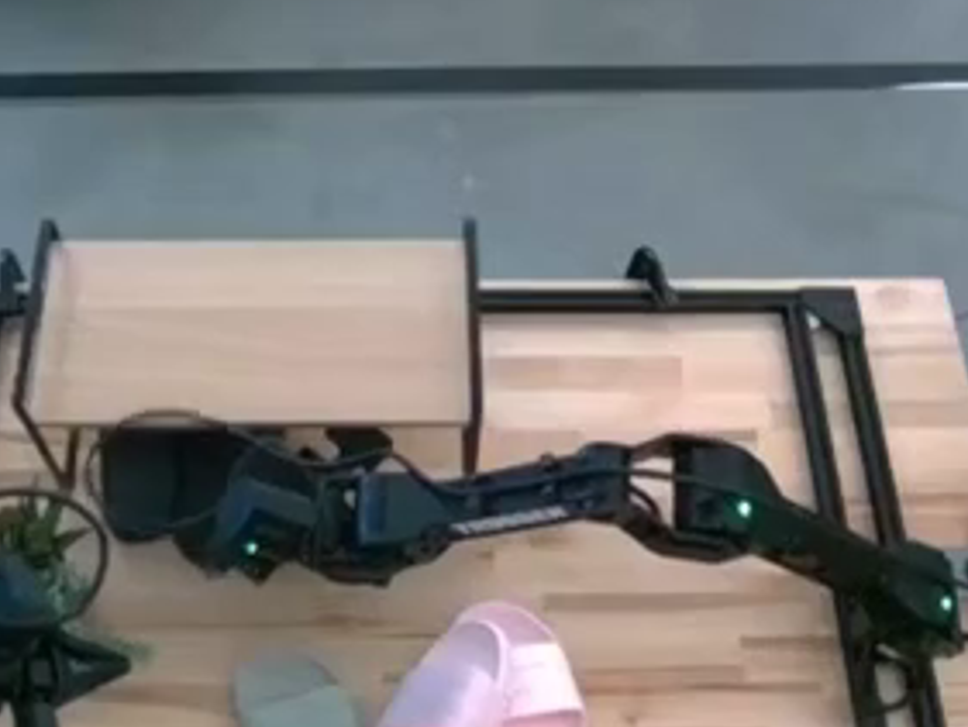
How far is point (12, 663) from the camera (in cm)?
76.0
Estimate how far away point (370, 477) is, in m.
0.88
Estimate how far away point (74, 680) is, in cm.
81.5
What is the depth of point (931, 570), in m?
0.91
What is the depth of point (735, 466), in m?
0.78
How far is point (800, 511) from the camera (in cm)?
83.4
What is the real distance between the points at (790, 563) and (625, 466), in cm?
17.8
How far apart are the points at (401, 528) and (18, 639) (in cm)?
29.0
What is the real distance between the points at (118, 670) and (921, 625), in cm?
65.0
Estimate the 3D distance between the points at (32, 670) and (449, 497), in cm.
32.8
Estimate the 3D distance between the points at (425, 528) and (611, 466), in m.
0.15
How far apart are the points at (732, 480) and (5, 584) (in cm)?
51.2
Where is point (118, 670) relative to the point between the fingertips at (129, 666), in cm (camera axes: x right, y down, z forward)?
-0.5, 0.0, -1.1
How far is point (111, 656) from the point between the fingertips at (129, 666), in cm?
1.8
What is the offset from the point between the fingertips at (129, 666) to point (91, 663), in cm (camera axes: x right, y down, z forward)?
-2.2, -0.8, -2.9
